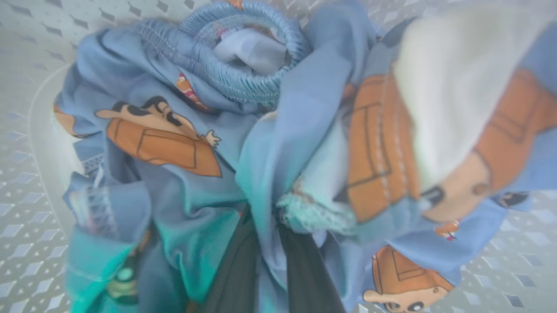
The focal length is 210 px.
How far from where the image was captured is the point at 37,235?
90mm

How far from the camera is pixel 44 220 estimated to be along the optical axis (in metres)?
0.093

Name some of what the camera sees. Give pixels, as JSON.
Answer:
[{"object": "clothes", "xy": [296, 131]}]

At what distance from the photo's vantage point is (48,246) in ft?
0.308

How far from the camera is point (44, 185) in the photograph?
0.306 feet

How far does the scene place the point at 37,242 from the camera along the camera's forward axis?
0.090 metres
